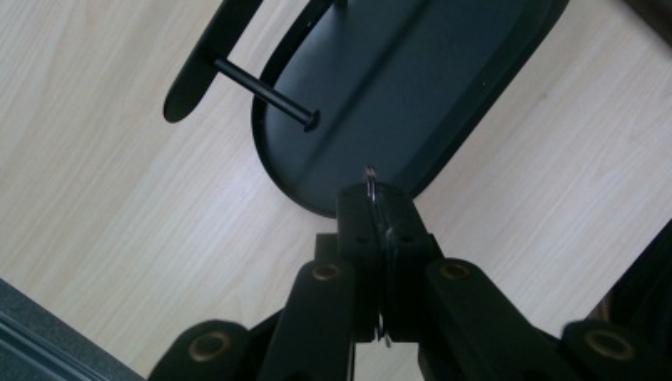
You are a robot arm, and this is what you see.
**Estimate the distance between the camera and the surface at column 547, row 258. Answer in centimetres. Digits only.**
30.7

**What's the distance from my viewpoint to the surface at column 4, row 323 (centimetres)? Digits only.**
103.6

**Which is further into the scene, the surface at column 152, row 19 or the surface at column 634, row 356?**
surface at column 152, row 19

**Looking at this photo, what's the depth of the surface at column 428, row 194 (centimetres)? Digits only.**
30.4

**please estimate depth for the surface at column 300, row 174
Answer in centimetres. Digits only.**
30.3

**How far does the camera sit from the surface at column 390, row 156 (centimetres)? Digits only.**
30.2

